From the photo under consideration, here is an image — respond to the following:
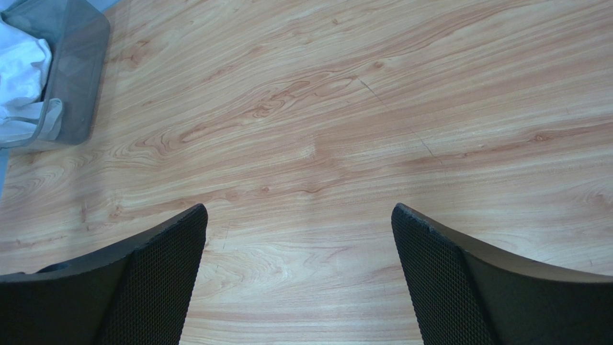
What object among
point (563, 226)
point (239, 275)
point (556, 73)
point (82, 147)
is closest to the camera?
point (563, 226)

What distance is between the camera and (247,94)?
399mm

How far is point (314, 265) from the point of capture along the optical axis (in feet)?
1.019

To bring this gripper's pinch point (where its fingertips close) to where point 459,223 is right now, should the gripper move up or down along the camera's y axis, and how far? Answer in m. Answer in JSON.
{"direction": "down", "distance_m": 0.026}

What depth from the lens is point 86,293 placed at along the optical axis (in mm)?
67

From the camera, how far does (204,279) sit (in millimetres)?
371

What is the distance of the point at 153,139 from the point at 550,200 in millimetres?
484

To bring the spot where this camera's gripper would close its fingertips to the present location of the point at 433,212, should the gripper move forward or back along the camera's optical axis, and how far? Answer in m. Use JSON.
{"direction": "forward", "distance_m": 0.120}

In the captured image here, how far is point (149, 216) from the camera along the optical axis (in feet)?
1.438

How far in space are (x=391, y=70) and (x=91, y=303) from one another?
0.312 meters

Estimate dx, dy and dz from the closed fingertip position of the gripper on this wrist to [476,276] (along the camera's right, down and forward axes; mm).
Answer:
(45, 10, -71)

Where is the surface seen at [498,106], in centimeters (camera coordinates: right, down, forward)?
(16.8, -5.6, 26.3)

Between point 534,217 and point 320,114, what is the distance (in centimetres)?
21.6

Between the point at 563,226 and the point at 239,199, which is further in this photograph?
the point at 239,199

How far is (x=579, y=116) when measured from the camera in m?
0.236

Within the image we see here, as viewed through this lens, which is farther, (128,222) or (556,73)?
(128,222)

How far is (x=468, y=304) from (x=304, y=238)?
24.5cm

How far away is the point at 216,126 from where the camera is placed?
414mm

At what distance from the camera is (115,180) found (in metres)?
0.495

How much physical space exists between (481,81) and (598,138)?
9.4 centimetres

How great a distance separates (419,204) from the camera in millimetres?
277

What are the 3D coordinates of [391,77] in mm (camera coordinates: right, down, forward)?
(90, -96, 313)

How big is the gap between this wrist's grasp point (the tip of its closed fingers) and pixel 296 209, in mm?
185

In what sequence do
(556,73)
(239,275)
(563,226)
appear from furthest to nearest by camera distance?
1. (239,275)
2. (556,73)
3. (563,226)

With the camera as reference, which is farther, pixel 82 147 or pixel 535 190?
pixel 82 147

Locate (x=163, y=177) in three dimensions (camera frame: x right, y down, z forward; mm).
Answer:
(-201, 9, 442)

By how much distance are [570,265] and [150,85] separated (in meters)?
0.565
